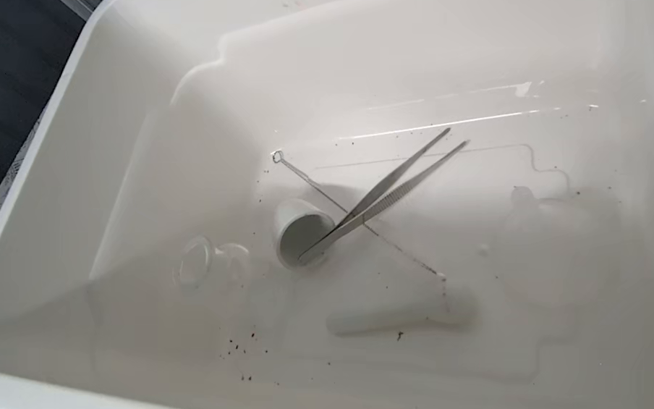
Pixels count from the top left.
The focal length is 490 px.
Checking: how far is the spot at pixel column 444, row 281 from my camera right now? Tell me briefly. I'd say 311 mm.
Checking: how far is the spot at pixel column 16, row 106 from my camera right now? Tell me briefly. It's 723 mm away.
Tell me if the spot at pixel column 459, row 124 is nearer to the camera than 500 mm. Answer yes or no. Yes
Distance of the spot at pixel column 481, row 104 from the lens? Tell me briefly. Close to 325 mm.
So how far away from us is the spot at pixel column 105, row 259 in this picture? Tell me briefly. I'd say 313 mm.
